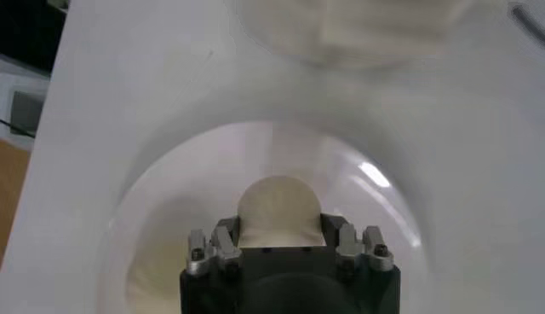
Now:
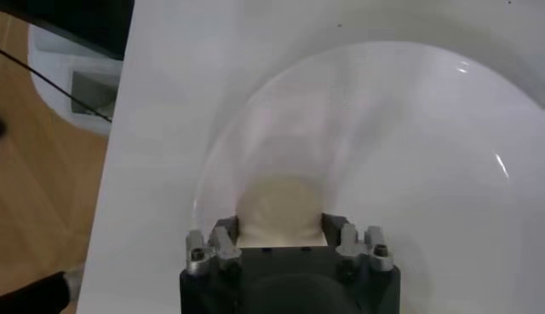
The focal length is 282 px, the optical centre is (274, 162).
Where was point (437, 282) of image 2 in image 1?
out of view
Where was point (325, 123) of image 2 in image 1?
[223, 187]
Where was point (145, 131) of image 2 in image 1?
[57, 188]
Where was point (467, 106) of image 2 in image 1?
[343, 176]
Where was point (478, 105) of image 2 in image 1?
[351, 175]
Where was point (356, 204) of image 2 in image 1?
hidden
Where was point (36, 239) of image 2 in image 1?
out of view
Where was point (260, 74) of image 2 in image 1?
[169, 139]
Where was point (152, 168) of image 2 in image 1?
[63, 224]
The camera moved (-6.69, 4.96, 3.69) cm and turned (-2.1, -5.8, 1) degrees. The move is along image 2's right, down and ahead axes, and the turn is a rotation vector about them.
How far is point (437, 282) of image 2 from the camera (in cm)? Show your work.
Same point in image 1: out of view, so can't triangulate
Estimated depth ~ 24.4 cm
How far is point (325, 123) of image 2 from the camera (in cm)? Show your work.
Same point in image 1: (223, 187)
Lens distortion: small
With the camera's turn undone = (223, 187) rotated by (2.1, 5.8, -1) degrees = (252, 177)
Parallax in x = 252 - 325 = -73 px
Pixels from centre = 252 - 274 = -22 px
Depth = (focal length * move right - pixels from centre * move ahead) / parallax = (282 * (-6.69) - (-22) * 3.69) / (-73) = (-1886.58 - (-81.18)) / (-73) = -1805.4 / (-73) = 24.7 cm
